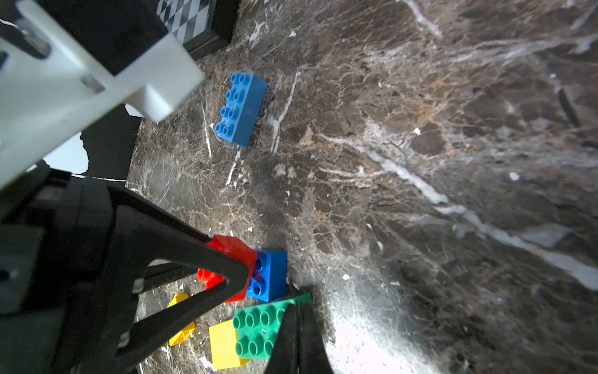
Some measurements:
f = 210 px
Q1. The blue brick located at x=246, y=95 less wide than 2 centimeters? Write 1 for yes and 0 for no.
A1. 0

